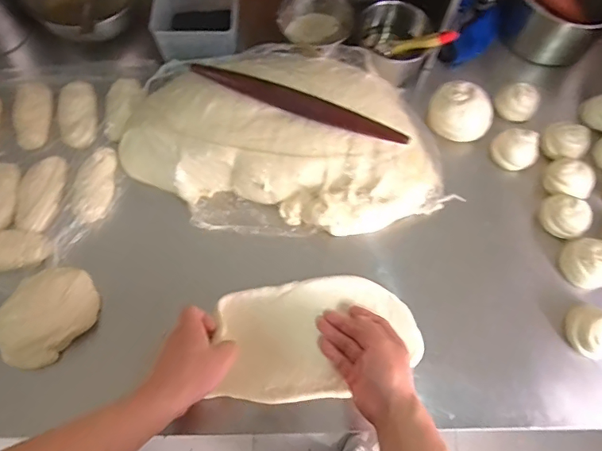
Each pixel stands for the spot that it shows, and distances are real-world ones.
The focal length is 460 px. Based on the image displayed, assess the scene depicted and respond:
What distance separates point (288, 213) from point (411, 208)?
0.603 feet

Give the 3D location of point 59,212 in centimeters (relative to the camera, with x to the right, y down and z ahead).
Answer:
(-35.6, -1.9, 67.7)

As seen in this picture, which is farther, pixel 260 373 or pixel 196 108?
pixel 196 108

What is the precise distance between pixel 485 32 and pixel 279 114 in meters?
0.438

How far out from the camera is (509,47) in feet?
2.787

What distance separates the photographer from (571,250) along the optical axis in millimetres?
664

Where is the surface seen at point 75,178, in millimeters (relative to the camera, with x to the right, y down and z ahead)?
(-343, -72, 697)

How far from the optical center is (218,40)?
0.755m

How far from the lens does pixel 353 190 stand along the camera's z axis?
64.9 cm

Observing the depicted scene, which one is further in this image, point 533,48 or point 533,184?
point 533,48

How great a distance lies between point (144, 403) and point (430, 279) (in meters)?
0.579

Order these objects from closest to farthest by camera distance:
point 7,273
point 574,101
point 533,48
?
point 7,273, point 533,48, point 574,101

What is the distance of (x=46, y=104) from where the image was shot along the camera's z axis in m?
0.756

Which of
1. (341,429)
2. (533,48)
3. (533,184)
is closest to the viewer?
(533,184)

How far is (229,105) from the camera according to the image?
685mm

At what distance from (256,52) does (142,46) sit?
24.7 centimetres

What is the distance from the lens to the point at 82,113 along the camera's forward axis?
74.5 centimetres

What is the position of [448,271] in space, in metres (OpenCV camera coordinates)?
(0.272, 0.086, 0.848)

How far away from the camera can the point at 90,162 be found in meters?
0.706

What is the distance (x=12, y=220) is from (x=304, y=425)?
1022mm

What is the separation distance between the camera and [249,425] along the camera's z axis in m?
0.645

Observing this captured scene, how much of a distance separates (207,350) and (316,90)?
407 mm

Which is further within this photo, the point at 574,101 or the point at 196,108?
the point at 574,101
